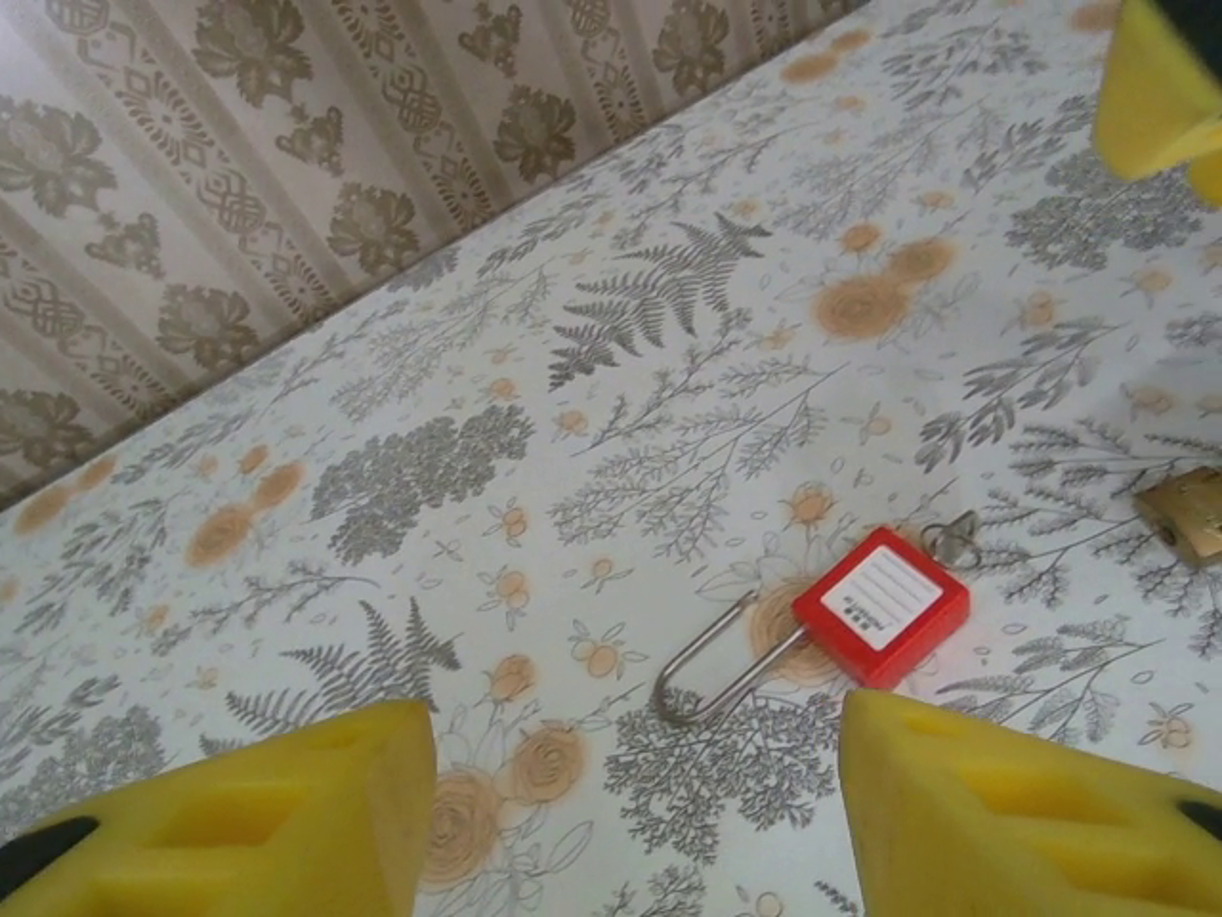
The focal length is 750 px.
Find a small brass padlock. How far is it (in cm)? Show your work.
Position in the image: (1180, 507)
Edges: (1178, 476), (1178, 553)
Size in pixels = 553 - 476 = 77 px
Real size: about 2.5 cm
Distance from the camera = focal length * real size / size in pixels = 750 * 2.5 / 77 = 24.4 cm
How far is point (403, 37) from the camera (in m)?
0.489
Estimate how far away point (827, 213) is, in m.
0.422
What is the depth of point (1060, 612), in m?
0.246
